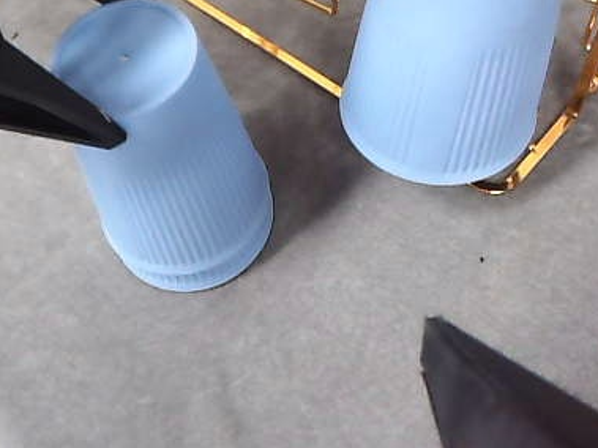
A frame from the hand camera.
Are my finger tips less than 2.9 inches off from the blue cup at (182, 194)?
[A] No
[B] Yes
[A]
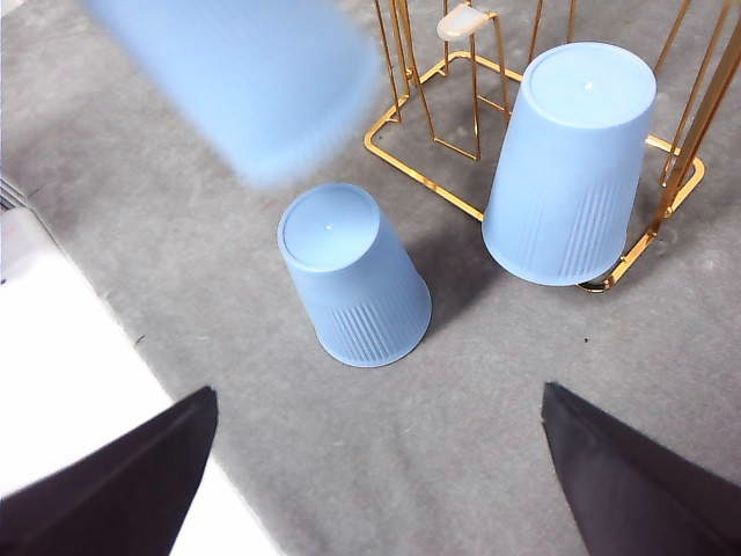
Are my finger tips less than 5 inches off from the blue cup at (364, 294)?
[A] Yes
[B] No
[B]
